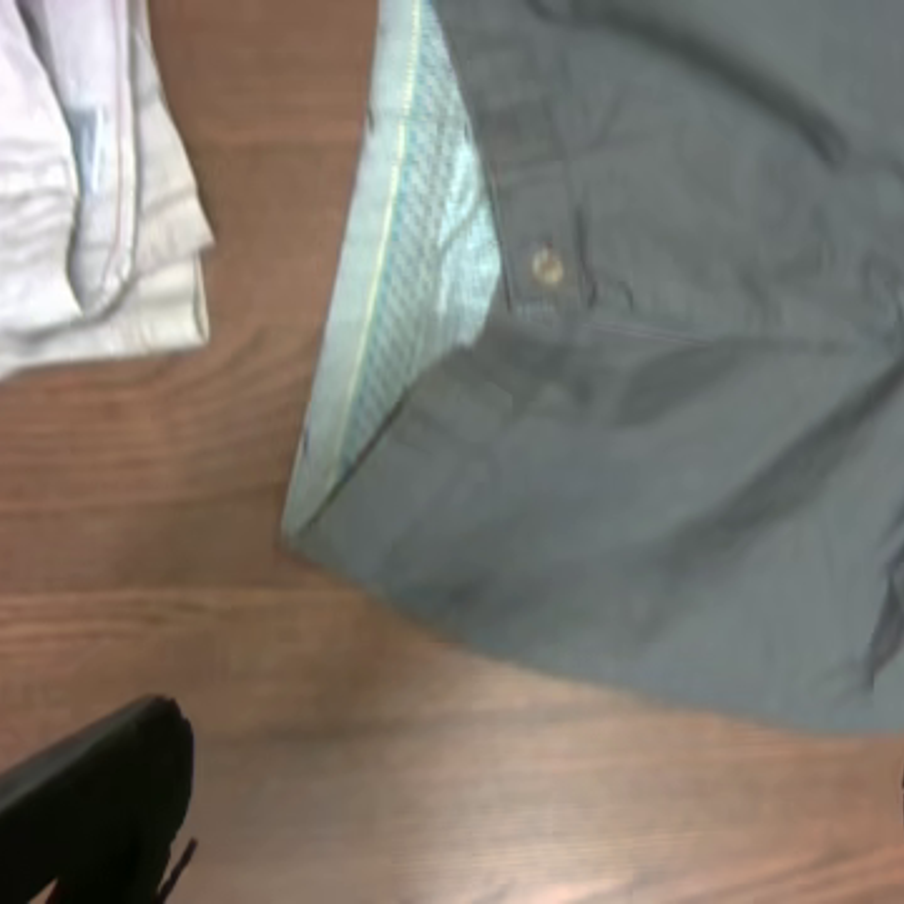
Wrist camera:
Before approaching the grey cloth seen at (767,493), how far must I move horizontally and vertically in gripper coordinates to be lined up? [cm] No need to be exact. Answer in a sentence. Aligning the claw with the grey cloth seen at (767,493) in the end effector's frame takes 11 cm right and 13 cm down.
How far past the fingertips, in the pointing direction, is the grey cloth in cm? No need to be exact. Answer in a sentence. Along the tool axis, the grey cloth sits beyond the tool tip by 30 cm.
